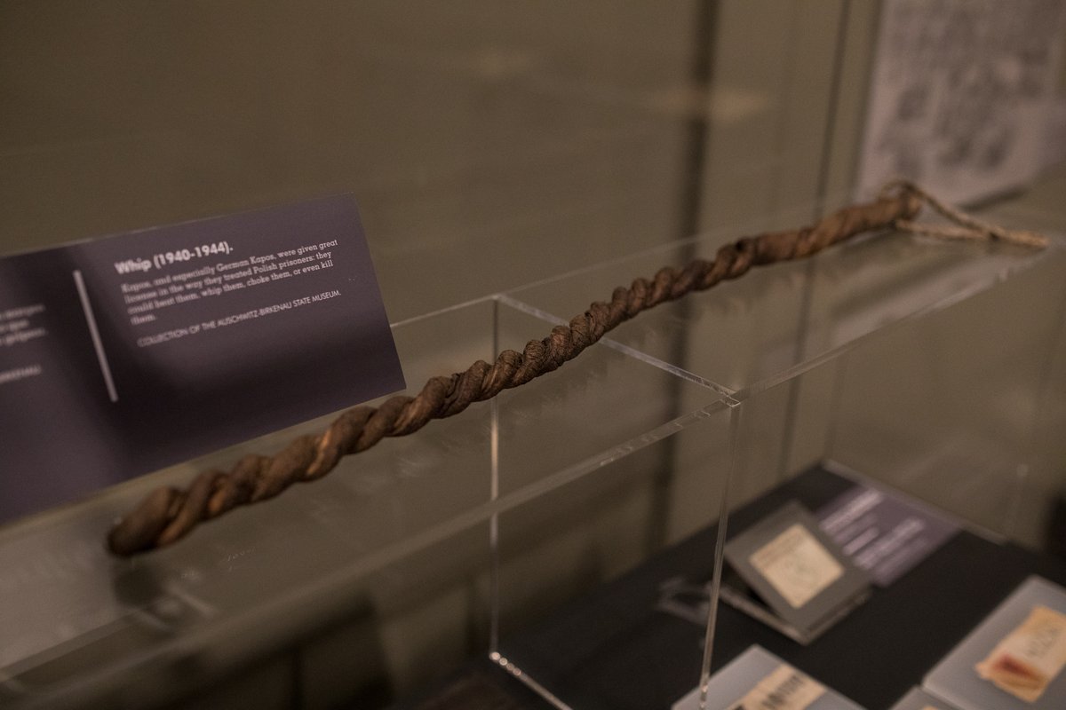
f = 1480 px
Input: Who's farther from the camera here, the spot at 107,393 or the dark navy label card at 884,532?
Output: the dark navy label card at 884,532
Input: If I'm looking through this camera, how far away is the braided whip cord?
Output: around 0.954m
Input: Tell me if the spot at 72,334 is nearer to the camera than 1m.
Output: yes
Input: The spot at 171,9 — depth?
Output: around 0.973m
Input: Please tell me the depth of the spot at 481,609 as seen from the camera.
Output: around 1.297m
